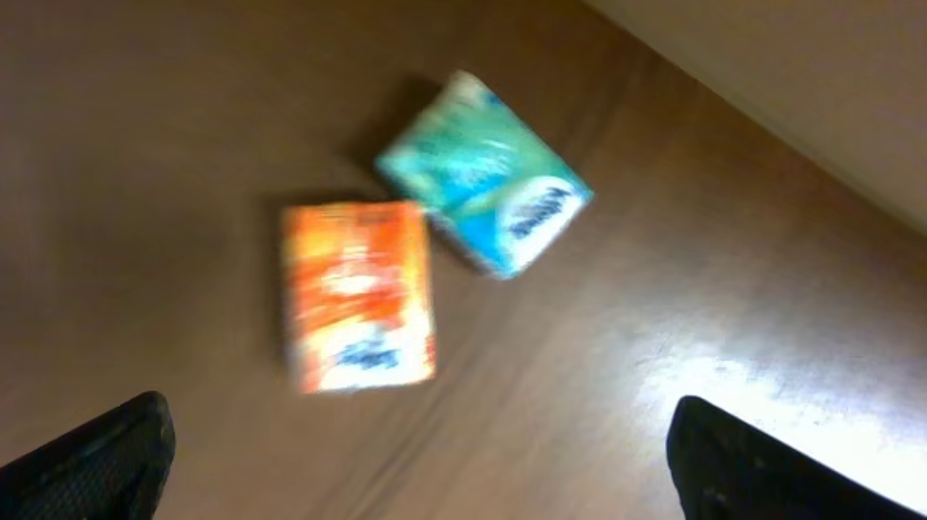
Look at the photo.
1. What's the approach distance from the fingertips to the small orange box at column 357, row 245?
Close to 0.112 m.
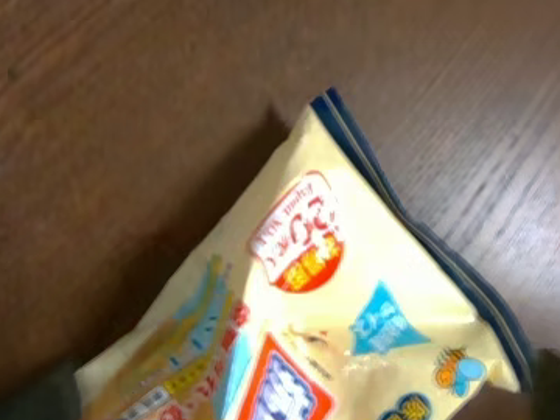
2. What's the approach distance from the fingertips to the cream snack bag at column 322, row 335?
Close to 0.062 m.
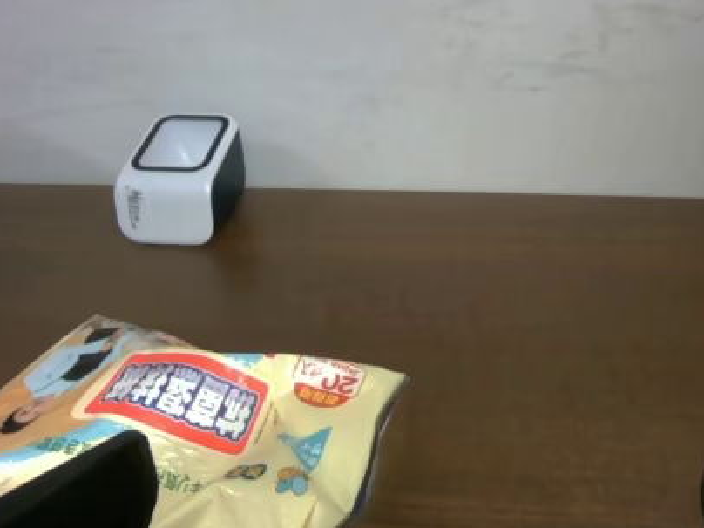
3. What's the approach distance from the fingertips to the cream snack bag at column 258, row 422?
Close to 0.154 m.
